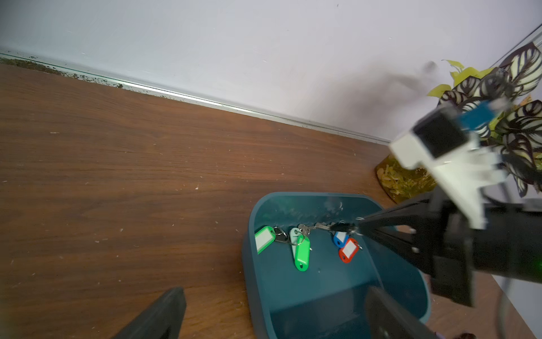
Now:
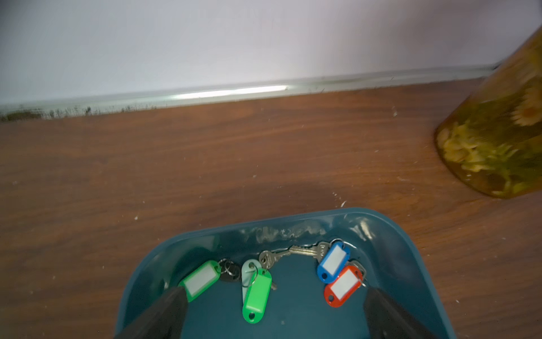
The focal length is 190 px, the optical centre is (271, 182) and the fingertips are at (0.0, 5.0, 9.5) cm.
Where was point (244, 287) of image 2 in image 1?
[294, 245]
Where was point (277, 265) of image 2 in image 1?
[309, 234]
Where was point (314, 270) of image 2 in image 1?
[331, 239]
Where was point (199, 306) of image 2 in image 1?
[264, 258]
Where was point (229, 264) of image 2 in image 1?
[279, 230]
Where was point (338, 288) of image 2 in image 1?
[346, 251]
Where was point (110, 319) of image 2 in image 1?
[188, 268]
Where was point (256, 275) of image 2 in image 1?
[300, 238]
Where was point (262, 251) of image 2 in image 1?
[299, 224]
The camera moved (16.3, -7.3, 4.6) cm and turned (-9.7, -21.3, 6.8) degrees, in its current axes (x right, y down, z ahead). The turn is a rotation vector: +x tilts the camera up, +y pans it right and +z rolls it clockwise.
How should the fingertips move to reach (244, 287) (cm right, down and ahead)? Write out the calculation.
In image 1: (294, 245)
Lens distortion: small
With the camera's turn undone = (294, 245) rotated by (9.7, 21.3, -6.8) degrees = (377, 209)
Shift in x = 377 - 244 = 133 px
Pixels from centre = 377 - 271 = 106 px
Depth = (focal length * move right - pixels from centre * move ahead) / shift = (190 * 16.3 - 106 * 4.6) / 133 = (3097 - 487.6) / 133 = 2609.4 / 133 = 19.6 cm
Right of the camera ~ -2.8 cm
Down from the camera ~ 10.0 cm
Offset = (right, down, depth) - fingertips = (-2.8, 10.0, 19.6) - (0.0, 5.0, 9.5) = (-2.8, 5.0, 10.1) cm
Is that point where the fingertips would close? no
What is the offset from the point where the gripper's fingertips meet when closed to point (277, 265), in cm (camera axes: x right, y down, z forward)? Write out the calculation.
In image 1: (309, 234)
Lens distortion: small
With the camera's turn undone = (309, 234) rotated by (9.7, 21.3, -6.8) degrees = (395, 196)
Shift in x = 395 - 277 = 118 px
Pixels from centre = 395 - 271 = 124 px
Depth = (focal length * move right - pixels from centre * move ahead) / shift = (190 * 16.3 - 124 * 4.6) / 118 = (3097 - 570.4) / 118 = 2526.6 / 118 = 21.4 cm
Right of the camera ~ 0.7 cm
Down from the camera ~ 8.6 cm
Offset = (right, down, depth) - fingertips = (0.7, 8.6, 21.4) - (0.0, 5.0, 9.5) = (0.7, 3.6, 11.9) cm
Is that point where the fingertips would close? no
